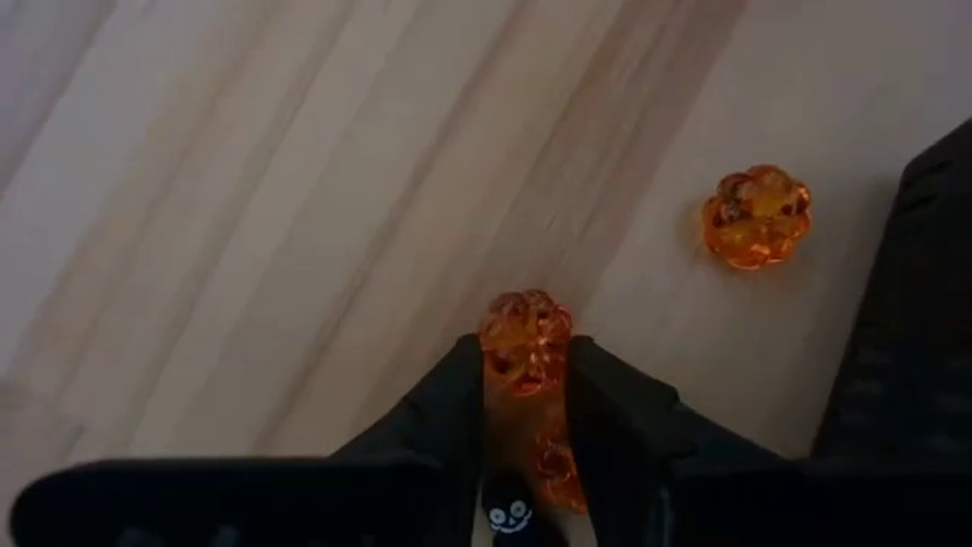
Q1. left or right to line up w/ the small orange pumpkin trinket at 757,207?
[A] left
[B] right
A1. B

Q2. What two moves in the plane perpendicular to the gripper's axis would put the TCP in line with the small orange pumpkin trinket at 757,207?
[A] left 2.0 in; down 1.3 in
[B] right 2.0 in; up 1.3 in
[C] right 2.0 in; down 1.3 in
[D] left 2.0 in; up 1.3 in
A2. B

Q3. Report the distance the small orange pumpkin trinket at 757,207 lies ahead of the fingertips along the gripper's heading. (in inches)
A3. 0.5 in

